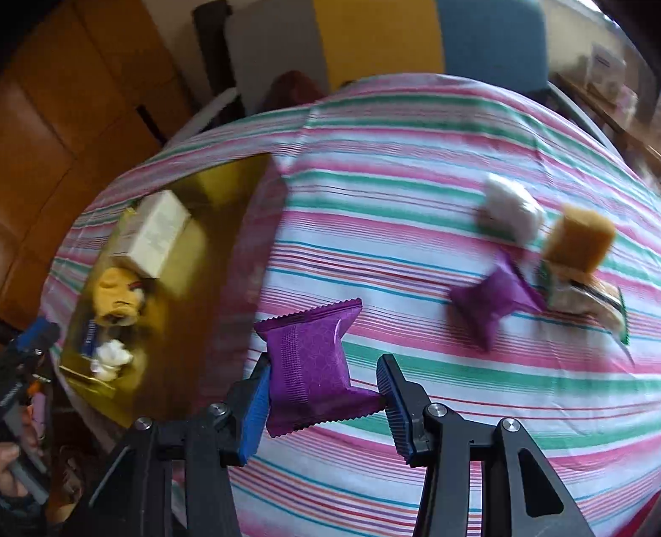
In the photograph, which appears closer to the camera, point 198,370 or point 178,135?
point 198,370

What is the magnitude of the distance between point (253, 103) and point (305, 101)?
31.1 centimetres

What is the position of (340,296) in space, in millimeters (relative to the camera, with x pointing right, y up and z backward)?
(7, -21, -199)

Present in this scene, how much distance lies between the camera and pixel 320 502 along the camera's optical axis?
117 mm

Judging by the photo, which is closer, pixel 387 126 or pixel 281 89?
pixel 387 126

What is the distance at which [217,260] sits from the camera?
25.1 cm

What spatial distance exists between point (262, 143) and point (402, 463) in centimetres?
42.8

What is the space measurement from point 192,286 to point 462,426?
25.8cm

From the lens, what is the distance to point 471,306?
6.40 inches

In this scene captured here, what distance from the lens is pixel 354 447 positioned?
0.448 ft

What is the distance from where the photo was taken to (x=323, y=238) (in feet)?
0.768

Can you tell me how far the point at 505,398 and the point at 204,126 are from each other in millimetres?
974

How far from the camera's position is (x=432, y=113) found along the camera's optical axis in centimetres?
30.0

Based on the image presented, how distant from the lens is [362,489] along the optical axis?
0.118 metres

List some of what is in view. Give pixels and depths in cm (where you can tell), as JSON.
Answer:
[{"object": "gold tray", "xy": [193, 257], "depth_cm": 26.3}, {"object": "brown sponge", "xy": [578, 240]}, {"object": "purple snack packet", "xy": [311, 367], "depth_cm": 9.7}, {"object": "green-edged snack bag", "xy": [590, 299]}]

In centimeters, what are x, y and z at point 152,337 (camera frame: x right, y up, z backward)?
(-18.7, -6.9, -21.8)

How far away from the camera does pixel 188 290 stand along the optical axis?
0.784 ft

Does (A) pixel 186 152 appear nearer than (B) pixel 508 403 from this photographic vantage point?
No
